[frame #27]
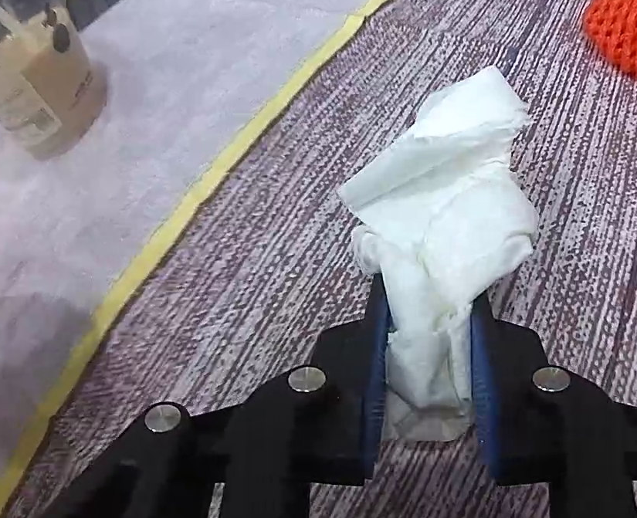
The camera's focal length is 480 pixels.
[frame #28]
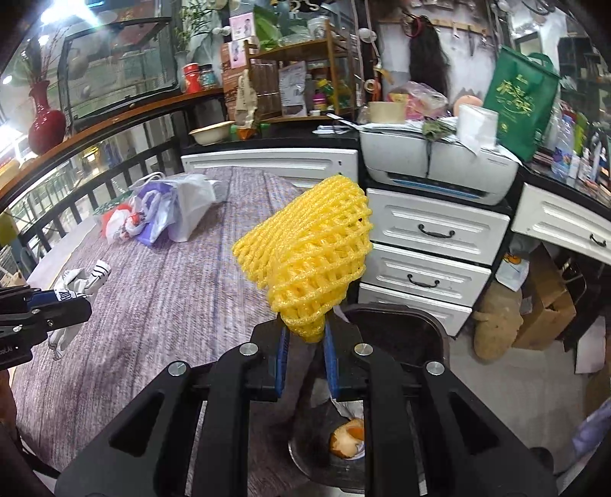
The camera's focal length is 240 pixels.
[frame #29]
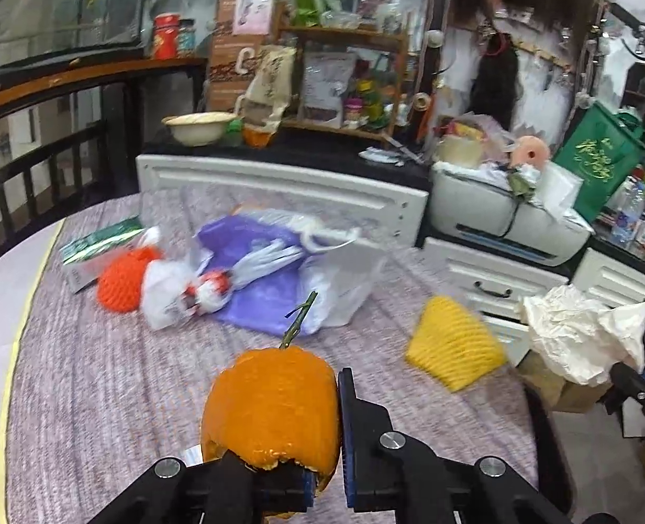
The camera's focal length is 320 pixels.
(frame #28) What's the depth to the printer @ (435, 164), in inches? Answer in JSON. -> {"estimate_in": 18.2}
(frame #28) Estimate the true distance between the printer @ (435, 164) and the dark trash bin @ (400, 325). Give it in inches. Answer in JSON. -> {"estimate_in": 14.4}
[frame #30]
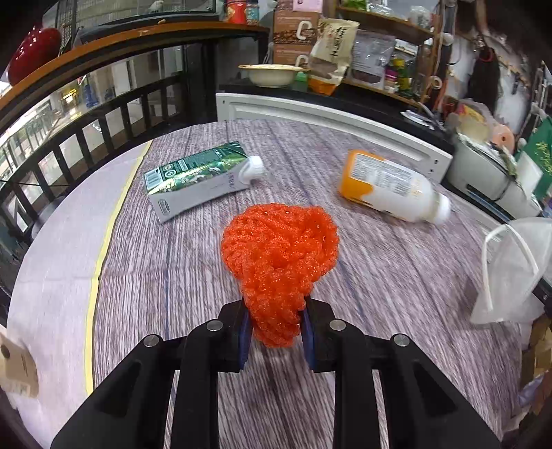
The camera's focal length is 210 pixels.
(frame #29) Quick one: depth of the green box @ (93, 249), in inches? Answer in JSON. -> {"estimate_in": 12.2}
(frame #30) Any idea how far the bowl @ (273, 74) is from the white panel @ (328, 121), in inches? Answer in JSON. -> {"estimate_in": 8.8}
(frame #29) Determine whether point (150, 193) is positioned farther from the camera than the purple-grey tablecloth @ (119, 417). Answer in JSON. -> {"estimate": true}
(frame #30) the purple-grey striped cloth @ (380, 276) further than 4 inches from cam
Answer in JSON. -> {"estimate": true}
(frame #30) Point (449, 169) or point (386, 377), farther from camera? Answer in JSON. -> {"estimate": "point (449, 169)"}
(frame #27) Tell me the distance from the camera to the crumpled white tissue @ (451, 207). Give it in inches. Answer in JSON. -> {"estimate_in": 4.8}
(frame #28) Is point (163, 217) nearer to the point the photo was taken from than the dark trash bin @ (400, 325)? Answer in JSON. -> {"estimate": true}
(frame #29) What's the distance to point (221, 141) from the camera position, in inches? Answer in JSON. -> {"estimate_in": 30.5}
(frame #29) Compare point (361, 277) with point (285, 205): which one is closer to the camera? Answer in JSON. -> {"estimate": "point (361, 277)"}
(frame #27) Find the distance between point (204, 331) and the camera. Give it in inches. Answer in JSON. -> {"estimate_in": 6.5}
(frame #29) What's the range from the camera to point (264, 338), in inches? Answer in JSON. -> {"estimate_in": 11.6}
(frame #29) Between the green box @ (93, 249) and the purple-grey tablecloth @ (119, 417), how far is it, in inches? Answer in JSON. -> {"estimate_in": 8.2}
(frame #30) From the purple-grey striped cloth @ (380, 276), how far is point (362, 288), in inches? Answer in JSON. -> {"estimate_in": 1.0}
